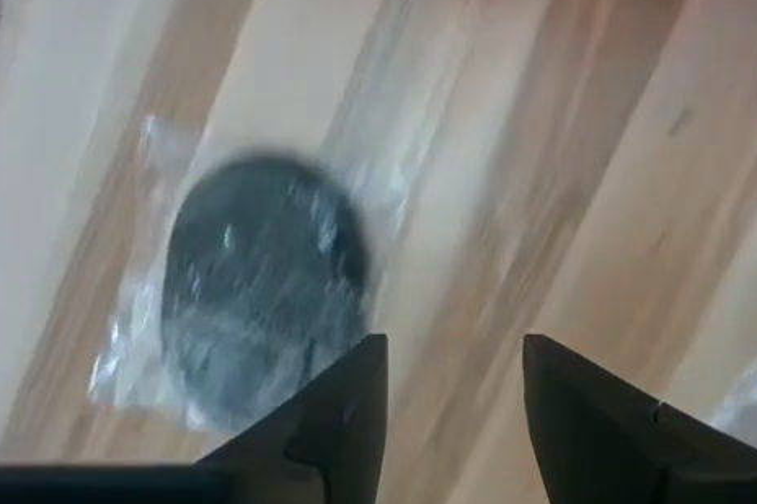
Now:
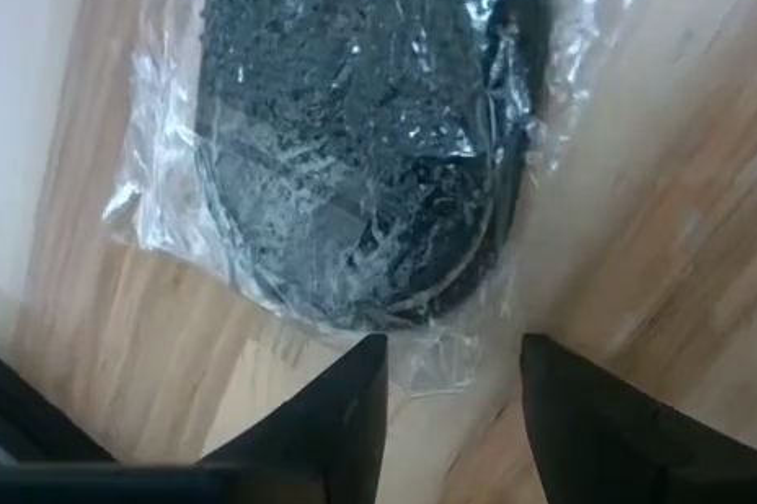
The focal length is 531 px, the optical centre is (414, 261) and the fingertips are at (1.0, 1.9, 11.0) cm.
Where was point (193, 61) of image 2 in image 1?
[160, 272]
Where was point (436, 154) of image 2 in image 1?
[311, 319]
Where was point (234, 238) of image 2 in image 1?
[187, 387]
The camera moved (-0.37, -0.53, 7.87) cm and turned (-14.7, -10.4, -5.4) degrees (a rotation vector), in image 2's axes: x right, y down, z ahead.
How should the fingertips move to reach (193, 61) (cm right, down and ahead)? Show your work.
Match in image 1: (160, 272)
Lens distortion: small
Without the rotation = (160, 272) rotated by (14.7, 10.4, 5.4) degrees = (271, 118)
Parallax in x = 271 - 193 = 78 px
Pixels from centre = 271 - 414 = -143 px
Depth = (focal length × move right - pixels from centre × move ahead) / parallax = (531 × (-0.37) - (-143) × 7.87) / 78 = (-196.47 - (-1125.41)) / 78 = 928.94 / 78 = 11.9 cm
Right of the camera = (x - centre x) × depth / focal length = (193 - 414) × 11.9 / 531 = -5.0 cm
Down from the camera = (y - centre y) × depth / focal length = (61 - 261) × 11.9 / 531 = -4.5 cm
Offset = (right, down, depth) - fingertips = (-5.0, -4.5, 11.9) - (1.0, 1.9, 11.0) = (-6.0, -6.4, 0.9) cm
If I closed now, would that point be between the fingertips? no
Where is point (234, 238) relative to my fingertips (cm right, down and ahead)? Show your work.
Match in image 1: (187, 387)
Lens distortion: small
Without the rotation = (187, 387) rotated by (14.7, 10.4, 5.4) degrees = (294, 229)
Parallax in x = 294 - 234 = 60 px
Pixels from centre = 294 - 414 = -120 px
Depth = (focal length × move right - pixels from centre × move ahead) / parallax = (531 × (-0.37) - (-120) × 7.87) / 60 = (-196.47 - (-944.4)) / 60 = 747.93 / 60 = 12.5 cm
Right of the camera = (x - centre x) × depth / focal length = (234 - 414) × 12.5 / 531 = -4.2 cm
Down from the camera = (y - centre y) × depth / focal length = (238 - 261) × 12.5 / 531 = -0.5 cm
Offset = (right, down, depth) - fingertips = (-4.2, -0.5, 12.5) - (1.0, 1.9, 11.0) = (-5.2, -2.4, 1.5) cm
If I closed now, would that point be between the fingertips? no
